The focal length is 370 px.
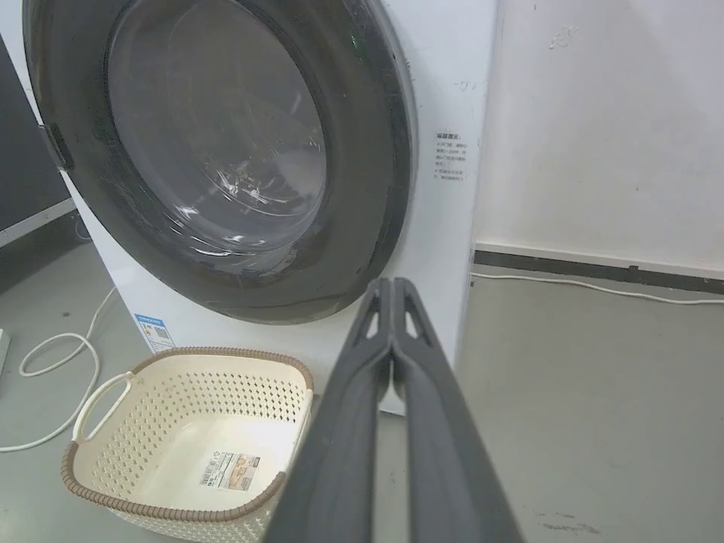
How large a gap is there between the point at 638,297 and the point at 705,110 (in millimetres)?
428

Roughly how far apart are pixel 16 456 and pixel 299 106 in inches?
30.23

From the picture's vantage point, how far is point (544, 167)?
814 mm

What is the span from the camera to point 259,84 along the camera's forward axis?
1.394 ft

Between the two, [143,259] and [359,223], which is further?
[143,259]

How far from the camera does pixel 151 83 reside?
46.5 cm

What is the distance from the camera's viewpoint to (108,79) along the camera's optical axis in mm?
454

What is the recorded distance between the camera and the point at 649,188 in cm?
76.2

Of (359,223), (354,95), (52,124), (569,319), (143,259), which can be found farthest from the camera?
(569,319)

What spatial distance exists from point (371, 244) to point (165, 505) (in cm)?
50.7

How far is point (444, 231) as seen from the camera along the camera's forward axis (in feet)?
1.32

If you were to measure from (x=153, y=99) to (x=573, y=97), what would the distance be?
0.76m

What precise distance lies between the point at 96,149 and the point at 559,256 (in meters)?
0.95

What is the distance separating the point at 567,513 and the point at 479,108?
1.833 feet

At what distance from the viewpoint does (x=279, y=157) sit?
477mm

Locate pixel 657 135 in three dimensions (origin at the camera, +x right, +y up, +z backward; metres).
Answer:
(0.607, 0.281, -0.706)

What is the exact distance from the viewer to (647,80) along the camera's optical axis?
66.5cm

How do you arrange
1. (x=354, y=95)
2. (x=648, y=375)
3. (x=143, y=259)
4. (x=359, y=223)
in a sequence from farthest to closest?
1. (x=648, y=375)
2. (x=143, y=259)
3. (x=359, y=223)
4. (x=354, y=95)

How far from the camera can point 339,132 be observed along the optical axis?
1.157ft

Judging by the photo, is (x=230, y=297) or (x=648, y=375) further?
(x=648, y=375)

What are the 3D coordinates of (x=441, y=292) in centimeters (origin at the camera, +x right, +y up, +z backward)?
(9.8, -2.5, -44.7)

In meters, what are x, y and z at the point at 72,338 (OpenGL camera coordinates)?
(-0.681, -0.159, -0.887)

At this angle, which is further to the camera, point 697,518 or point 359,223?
point 697,518
